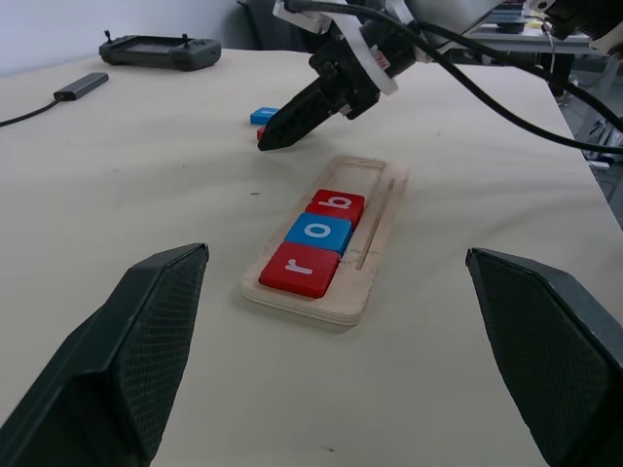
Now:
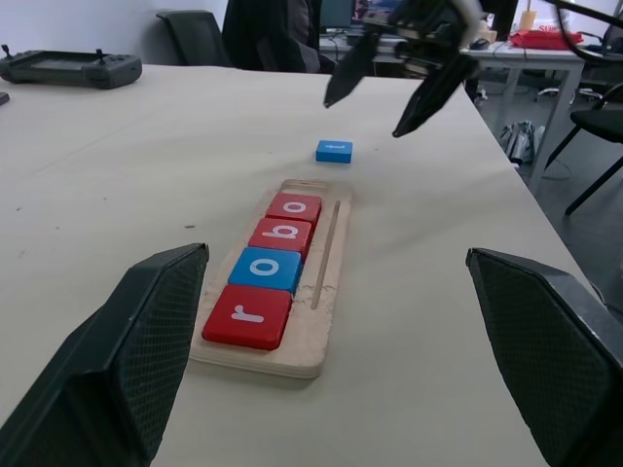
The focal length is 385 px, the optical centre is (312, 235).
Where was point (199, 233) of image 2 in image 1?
[262, 199]
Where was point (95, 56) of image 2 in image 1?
[181, 41]
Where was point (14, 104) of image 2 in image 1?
[110, 84]
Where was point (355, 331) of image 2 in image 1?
[395, 292]
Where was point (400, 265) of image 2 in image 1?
[446, 240]
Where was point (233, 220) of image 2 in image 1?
[293, 190]
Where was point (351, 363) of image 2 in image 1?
[388, 318]
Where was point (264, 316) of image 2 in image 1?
[313, 270]
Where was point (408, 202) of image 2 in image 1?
[463, 185]
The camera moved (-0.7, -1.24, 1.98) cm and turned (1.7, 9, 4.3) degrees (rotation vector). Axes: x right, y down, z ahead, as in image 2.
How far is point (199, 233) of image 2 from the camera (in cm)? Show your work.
Match in image 1: (262, 199)
Lens distortion: small
Corrected for the turn = (262, 199) rotated by (-1.7, -9, -4.3) degrees = (197, 216)
Disparity in y = 216 - 233 = -17 px
Pixels from centre = 216 - 235 = -19 px
Depth = (focal length * move down - pixels from centre * move ahead) / disparity = (385 * (-1.24) - (-19) * 1.98) / (-17) = (-477.4 - (-37.62)) / (-17) = -439.78 / (-17) = 25.9 cm
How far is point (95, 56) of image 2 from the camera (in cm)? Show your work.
Match in image 1: (181, 41)
Lens distortion: small
Corrected for the turn = (181, 41) rotated by (-1.7, -9, -4.3) degrees = (97, 55)
Disparity in x = 97 - 95 = 2 px, too small to triangulate
Depth ~ 61.9 cm
